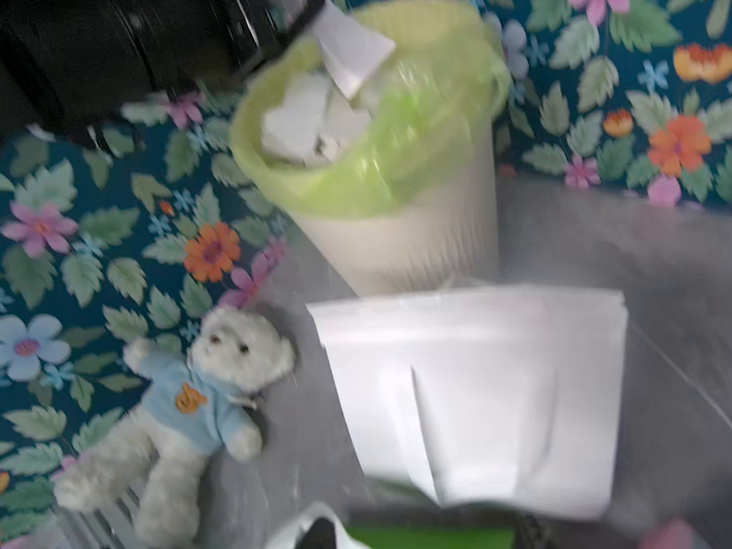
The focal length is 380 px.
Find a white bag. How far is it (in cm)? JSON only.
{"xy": [481, 376], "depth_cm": 28.6}
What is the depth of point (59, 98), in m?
0.193
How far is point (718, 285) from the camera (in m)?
0.479
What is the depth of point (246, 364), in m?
0.543
